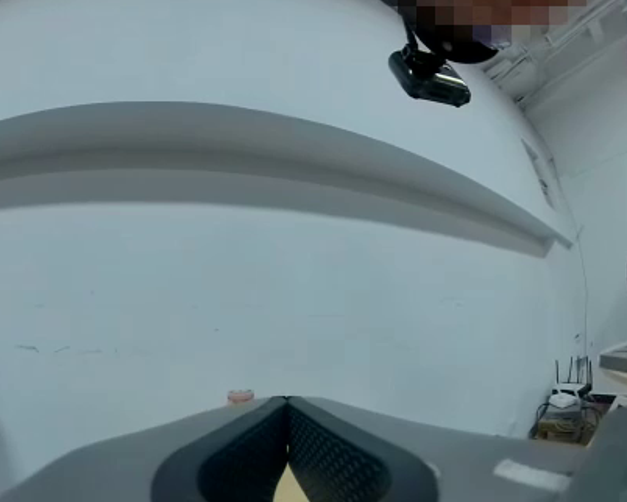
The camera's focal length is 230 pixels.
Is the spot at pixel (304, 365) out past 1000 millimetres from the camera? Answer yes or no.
No.

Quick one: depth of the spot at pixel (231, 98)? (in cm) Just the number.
46.4

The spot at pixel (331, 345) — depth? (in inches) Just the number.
22.1

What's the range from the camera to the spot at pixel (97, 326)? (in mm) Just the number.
361

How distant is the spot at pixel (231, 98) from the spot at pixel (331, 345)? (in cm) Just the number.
62.6

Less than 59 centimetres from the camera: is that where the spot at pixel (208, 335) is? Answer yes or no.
Yes.

